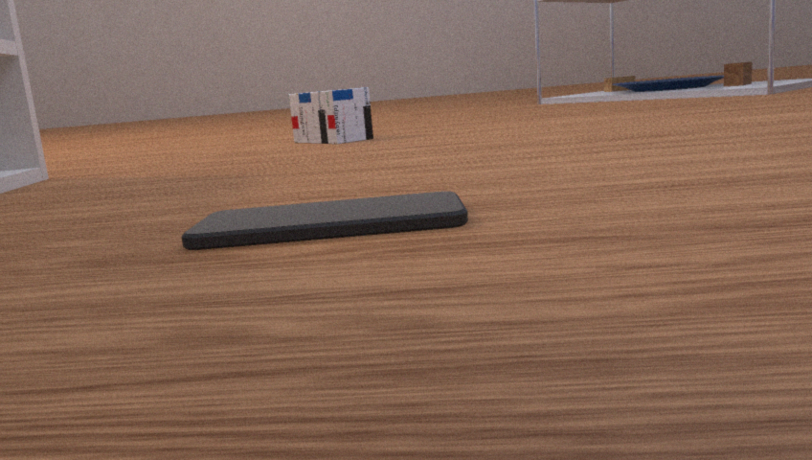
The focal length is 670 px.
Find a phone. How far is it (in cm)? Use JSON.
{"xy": [327, 220], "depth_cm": 33.6}
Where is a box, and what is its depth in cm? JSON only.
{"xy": [331, 116], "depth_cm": 92.0}
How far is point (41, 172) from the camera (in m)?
0.762
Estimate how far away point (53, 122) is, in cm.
388.3
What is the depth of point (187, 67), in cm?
375.6
